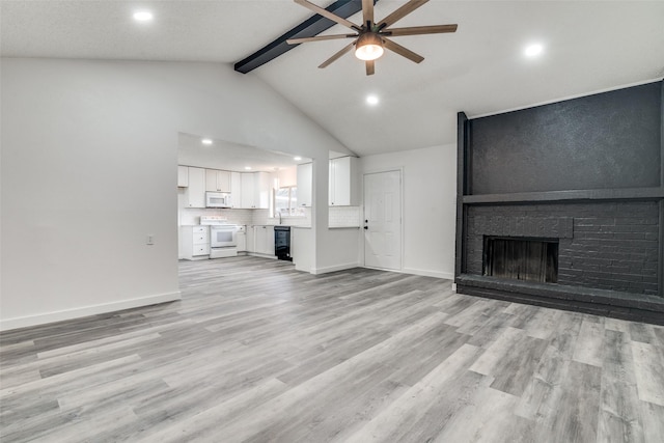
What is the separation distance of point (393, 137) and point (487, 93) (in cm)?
187

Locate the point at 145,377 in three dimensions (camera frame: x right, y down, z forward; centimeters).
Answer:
(-128, 107, 212)

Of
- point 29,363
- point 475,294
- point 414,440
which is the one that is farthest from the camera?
point 475,294

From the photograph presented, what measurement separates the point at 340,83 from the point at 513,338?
12.8 feet

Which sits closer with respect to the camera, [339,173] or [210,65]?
[210,65]

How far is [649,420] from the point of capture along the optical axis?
1.70 m

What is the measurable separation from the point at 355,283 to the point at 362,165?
2.91 meters

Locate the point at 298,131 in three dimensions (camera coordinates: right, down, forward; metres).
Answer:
(-0.61, -1.63, 5.57)

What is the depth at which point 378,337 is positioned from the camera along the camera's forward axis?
284cm

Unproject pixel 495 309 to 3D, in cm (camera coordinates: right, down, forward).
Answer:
(200, 108, 377)

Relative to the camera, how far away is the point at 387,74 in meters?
4.18

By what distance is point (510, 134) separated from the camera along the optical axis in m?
4.46

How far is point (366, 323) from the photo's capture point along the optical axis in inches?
127

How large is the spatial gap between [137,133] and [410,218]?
469cm

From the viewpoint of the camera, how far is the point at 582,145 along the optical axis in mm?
3912

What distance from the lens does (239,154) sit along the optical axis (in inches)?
245

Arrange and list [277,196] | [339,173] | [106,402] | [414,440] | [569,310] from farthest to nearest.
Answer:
1. [277,196]
2. [339,173]
3. [569,310]
4. [106,402]
5. [414,440]

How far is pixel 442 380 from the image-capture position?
210cm

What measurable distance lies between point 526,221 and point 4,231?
598 centimetres

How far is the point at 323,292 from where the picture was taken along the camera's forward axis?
4.54 metres

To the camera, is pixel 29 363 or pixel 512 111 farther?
pixel 512 111

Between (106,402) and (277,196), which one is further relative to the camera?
(277,196)

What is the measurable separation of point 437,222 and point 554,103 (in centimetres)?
250
